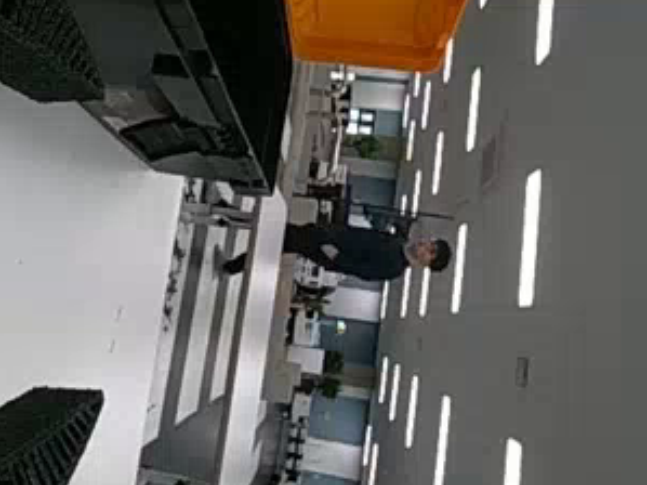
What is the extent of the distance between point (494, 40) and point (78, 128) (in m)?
7.587

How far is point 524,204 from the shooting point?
4943 mm

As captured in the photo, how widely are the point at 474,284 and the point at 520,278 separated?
4.989 ft

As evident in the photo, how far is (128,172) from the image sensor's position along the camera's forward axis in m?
0.494

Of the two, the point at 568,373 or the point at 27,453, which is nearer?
the point at 27,453

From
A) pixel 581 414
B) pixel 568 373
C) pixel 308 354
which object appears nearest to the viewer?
pixel 581 414

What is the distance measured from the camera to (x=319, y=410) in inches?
461.65

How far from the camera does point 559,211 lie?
4116 mm

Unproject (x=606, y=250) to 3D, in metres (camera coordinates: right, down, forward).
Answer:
(1.901, 0.052, 3.320)

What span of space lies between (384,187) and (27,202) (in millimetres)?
11286

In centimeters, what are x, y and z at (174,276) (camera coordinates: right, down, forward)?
(-91.5, 20.5, 279.9)

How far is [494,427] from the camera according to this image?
4.828m

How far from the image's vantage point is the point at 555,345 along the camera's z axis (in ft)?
12.602

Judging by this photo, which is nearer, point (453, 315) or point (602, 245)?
point (602, 245)

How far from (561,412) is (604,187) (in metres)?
1.654

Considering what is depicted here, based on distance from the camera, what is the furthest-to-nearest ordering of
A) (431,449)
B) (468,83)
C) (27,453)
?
(468,83) > (431,449) > (27,453)

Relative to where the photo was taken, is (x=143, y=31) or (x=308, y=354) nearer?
(x=143, y=31)

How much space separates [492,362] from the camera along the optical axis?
5.153 metres

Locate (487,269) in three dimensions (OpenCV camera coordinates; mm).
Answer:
(1942, 324, 5773)

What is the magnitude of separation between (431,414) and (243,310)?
671.3 cm

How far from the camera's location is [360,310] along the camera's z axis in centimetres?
1219.6

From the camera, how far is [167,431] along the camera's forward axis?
3037 millimetres

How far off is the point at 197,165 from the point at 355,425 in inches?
473.22
